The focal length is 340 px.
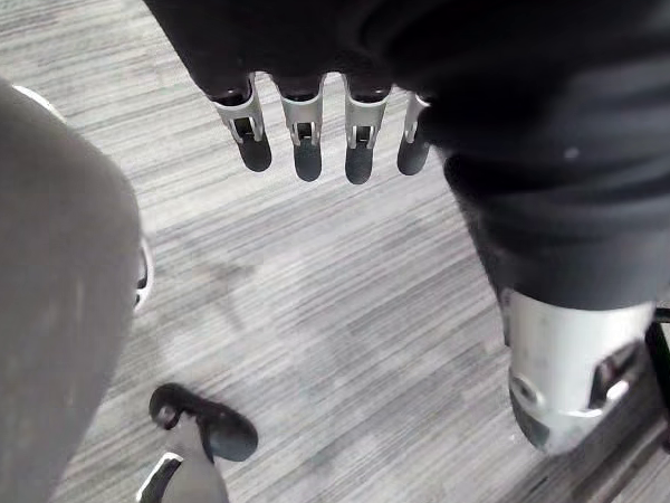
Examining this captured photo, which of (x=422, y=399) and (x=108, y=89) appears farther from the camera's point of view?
(x=422, y=399)

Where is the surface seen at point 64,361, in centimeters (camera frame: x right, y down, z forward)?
(-8.4, 3.4, 10.8)

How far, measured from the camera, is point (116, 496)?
1.709ft

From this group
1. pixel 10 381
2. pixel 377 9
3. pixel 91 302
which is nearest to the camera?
pixel 377 9

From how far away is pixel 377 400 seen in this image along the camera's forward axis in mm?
650

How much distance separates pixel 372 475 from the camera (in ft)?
2.095

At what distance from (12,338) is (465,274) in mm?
726

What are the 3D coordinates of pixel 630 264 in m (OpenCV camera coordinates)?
(0.054, 0.002, 0.061)

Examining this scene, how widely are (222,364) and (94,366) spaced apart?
0.490 meters

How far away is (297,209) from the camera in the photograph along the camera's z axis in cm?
61.8

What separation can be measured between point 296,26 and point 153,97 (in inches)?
23.18

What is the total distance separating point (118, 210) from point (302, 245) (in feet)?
1.592

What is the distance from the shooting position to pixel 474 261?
0.728m

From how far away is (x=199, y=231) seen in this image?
0.569 m

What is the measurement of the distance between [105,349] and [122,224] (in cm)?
4.7

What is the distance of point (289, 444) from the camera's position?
1.981 feet

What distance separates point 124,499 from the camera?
1.719 ft

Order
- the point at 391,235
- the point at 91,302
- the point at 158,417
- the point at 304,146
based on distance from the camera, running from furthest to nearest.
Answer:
the point at 391,235
the point at 158,417
the point at 304,146
the point at 91,302

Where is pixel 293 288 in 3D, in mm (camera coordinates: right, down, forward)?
(-74, 67, 613)

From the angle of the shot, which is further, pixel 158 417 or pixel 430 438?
pixel 430 438

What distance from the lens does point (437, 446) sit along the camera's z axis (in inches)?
26.76

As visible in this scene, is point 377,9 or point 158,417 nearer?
point 377,9

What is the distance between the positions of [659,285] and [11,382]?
15.3 centimetres
